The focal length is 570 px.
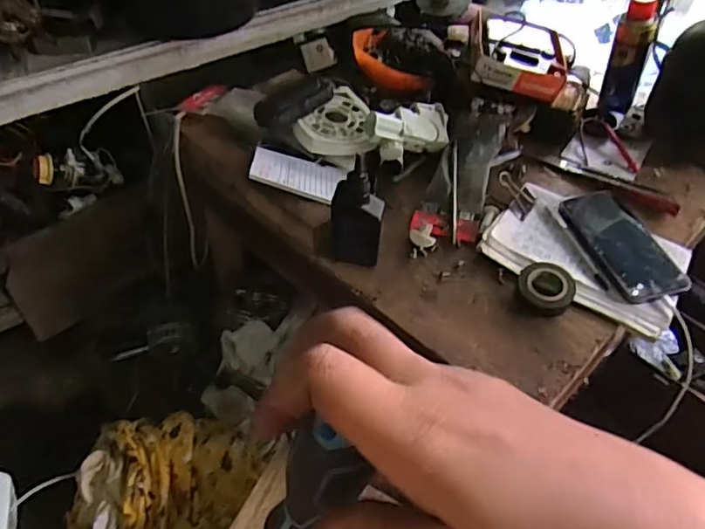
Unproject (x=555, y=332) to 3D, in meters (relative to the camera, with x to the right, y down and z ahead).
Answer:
(0.213, 0.071, 0.594)

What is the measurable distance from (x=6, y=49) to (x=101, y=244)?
0.936 ft

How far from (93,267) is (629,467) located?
32.69 inches

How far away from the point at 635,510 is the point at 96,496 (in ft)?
2.39

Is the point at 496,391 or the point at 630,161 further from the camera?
the point at 630,161

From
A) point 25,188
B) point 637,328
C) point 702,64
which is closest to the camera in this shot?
point 637,328

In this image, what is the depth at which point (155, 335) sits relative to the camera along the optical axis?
91.4 cm

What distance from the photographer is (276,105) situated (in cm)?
72.3

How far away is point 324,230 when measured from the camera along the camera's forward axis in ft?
2.12

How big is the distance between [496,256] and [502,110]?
29.4 centimetres

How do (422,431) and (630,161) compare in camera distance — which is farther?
(630,161)

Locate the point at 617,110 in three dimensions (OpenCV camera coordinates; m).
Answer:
(0.409, -0.238, 0.876)

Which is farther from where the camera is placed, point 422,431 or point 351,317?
point 351,317

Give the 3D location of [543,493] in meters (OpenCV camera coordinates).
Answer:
(0.056, 0.068, 0.168)

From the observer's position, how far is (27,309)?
31.53 inches

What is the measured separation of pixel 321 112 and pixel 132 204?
316 millimetres

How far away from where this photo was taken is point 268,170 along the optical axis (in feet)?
2.25

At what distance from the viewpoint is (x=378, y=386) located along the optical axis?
0.609 feet

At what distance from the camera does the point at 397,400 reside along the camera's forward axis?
0.600 ft

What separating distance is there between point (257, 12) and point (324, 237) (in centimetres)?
40.8

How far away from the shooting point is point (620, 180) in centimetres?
76.8

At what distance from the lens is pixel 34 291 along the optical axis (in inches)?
31.25

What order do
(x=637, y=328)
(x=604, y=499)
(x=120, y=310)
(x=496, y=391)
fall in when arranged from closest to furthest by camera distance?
(x=604, y=499)
(x=496, y=391)
(x=637, y=328)
(x=120, y=310)
